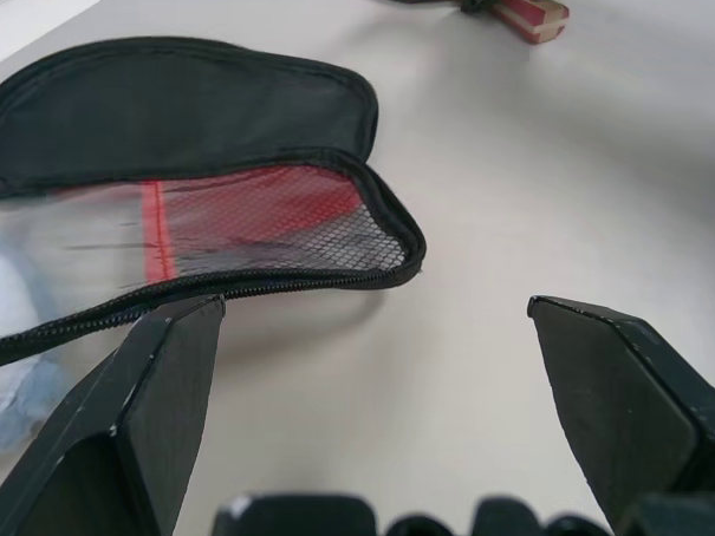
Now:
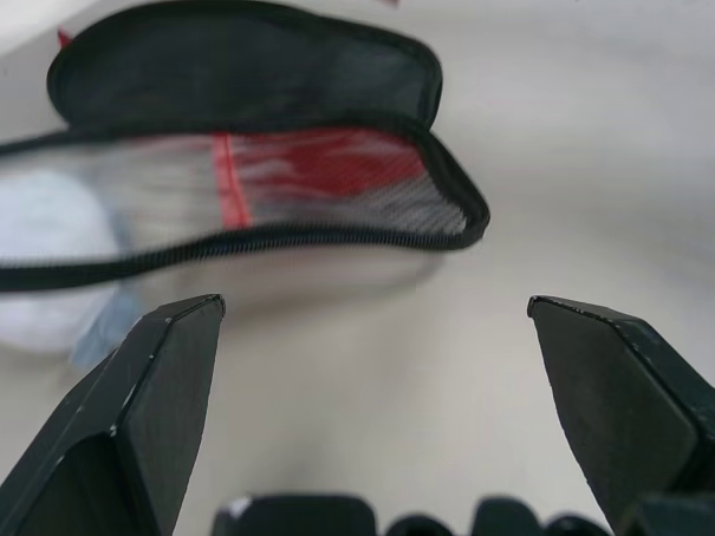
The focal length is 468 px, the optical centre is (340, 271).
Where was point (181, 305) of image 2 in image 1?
on the gripper
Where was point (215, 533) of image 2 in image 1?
on the gripper
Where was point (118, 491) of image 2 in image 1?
on the gripper
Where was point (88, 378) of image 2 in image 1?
on the gripper
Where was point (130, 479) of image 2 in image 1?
on the gripper
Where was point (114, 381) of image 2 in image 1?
on the gripper
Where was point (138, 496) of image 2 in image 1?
on the gripper
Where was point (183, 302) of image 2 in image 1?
on the gripper
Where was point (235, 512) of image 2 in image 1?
on the gripper
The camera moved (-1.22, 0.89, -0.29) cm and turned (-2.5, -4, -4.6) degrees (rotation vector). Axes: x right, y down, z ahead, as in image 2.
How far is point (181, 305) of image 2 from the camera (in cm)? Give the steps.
Same point in image 1: it moves with the camera, so can't triangulate
Depth by eye ≈ 9.1 cm
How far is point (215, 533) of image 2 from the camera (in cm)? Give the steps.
Same point in image 1: it moves with the camera, so can't triangulate
Depth by eye ≈ 5.3 cm
